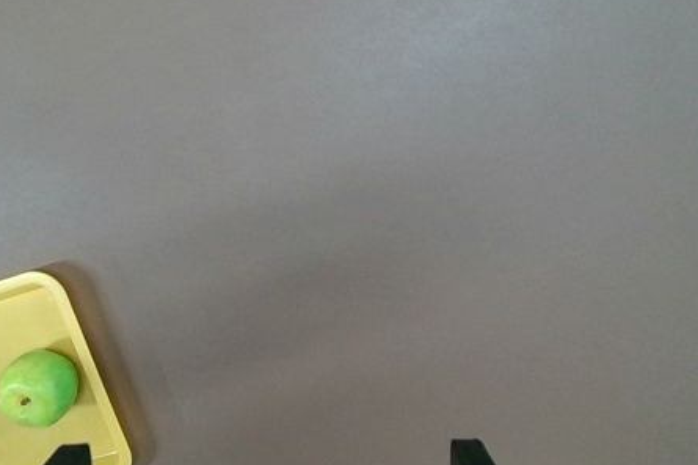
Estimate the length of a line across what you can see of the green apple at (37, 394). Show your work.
Physical size: about 7.9 cm
Edges: (37, 351), (37, 426)
Size in pixels = 426 - 351 = 75 px
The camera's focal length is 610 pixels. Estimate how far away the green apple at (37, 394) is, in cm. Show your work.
Distance from the camera = focal length * physical size / size in pixels = 610 * 7.9 / 75 = 64.3 cm
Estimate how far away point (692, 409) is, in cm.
63.7
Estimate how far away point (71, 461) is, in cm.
13.7
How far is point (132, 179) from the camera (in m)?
0.65
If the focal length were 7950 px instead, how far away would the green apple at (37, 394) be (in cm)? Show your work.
Distance from the camera = focal length * physical size / size in pixels = 7950 * 7.9 / 75 = 837.4 cm
